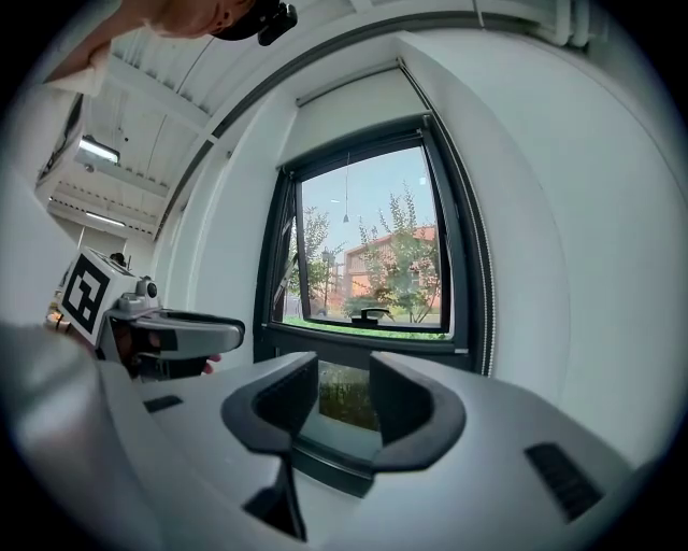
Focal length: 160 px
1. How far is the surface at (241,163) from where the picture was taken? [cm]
53.0 centimeters.
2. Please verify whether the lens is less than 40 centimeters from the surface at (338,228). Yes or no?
No
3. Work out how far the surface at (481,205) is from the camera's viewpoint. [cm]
Somewhere near 30.5 centimeters.
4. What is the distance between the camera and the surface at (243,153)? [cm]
About 53.3 centimeters.
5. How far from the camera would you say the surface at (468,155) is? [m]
I'd estimate 0.300 meters.
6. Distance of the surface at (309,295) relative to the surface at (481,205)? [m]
Looks like 0.777 meters.
